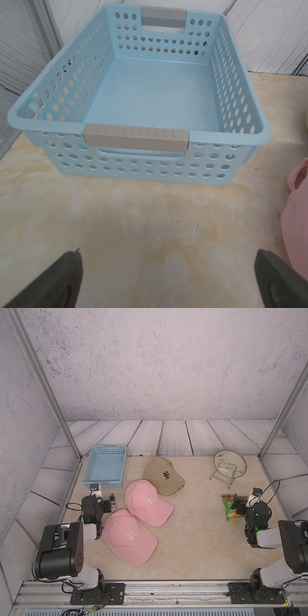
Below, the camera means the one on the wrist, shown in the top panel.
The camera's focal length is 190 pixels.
Question: is it lined up with the blue basket near [134, 140] within 5cm or not
Answer: Yes

Question: Is the blue basket near [134, 140] beyond where the jaws end up after a 10cm advance along their pointing direction?
Answer: No

